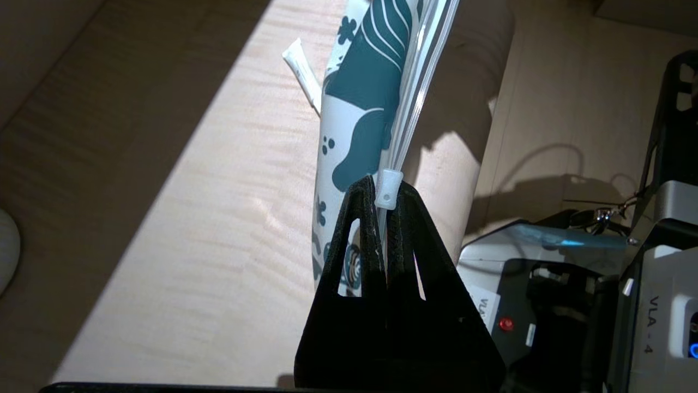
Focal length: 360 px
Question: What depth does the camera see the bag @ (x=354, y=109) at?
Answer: About 0.142 m.

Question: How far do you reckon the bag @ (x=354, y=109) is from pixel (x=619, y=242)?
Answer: About 0.837 m.

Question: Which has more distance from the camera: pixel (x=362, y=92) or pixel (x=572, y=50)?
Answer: Pixel (x=572, y=50).

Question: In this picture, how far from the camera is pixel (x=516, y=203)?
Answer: About 1.034 m.

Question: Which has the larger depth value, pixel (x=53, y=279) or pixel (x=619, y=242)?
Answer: Pixel (x=619, y=242).

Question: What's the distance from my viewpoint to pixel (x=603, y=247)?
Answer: About 0.732 m.

